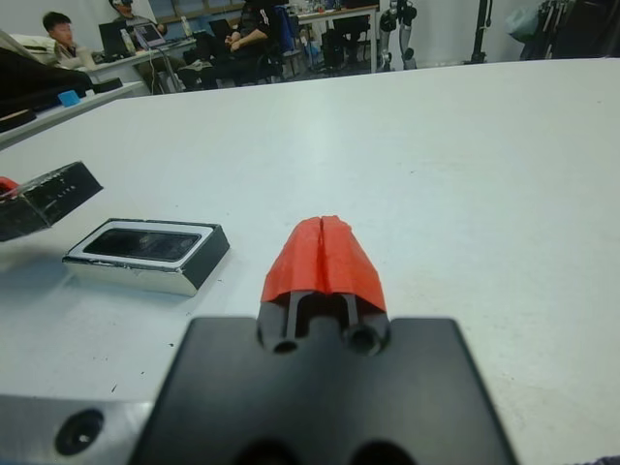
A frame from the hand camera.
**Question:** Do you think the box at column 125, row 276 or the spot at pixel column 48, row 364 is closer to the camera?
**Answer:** spot at pixel column 48, row 364

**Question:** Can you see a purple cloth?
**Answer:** No

